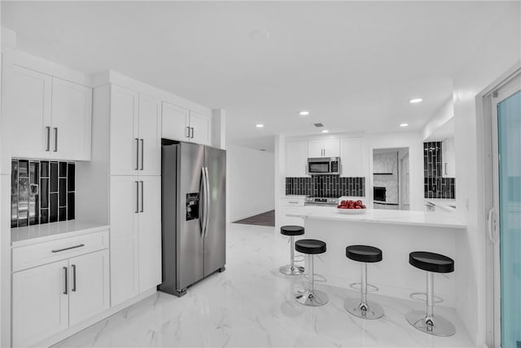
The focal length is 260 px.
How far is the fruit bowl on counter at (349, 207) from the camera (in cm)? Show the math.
Edges: (336, 206), (366, 206)
Physical span ≈ 37.3 cm
Apparent span = 366 − 336 = 30 px
Distance = focal length × physical span ÷ apparent span = 260 × 37.3 ÷ 30 = 323.3 cm
